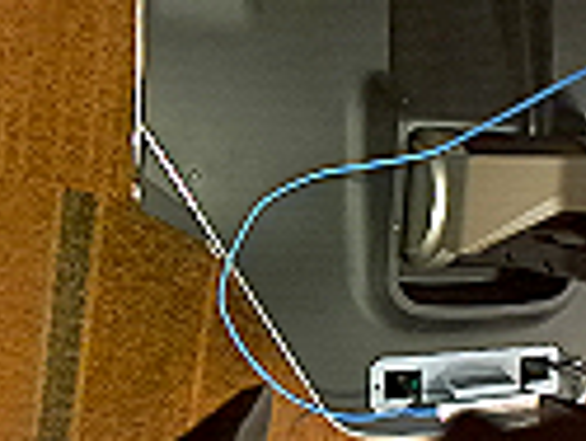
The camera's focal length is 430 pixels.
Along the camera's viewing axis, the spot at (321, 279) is 16 in out.
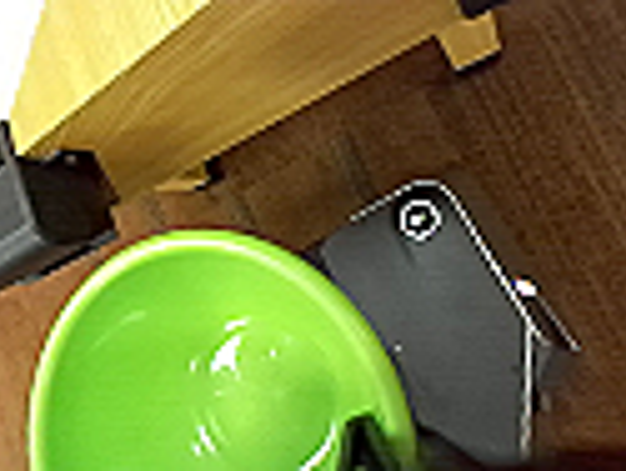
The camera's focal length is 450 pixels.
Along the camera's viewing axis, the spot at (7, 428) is 73 in out.
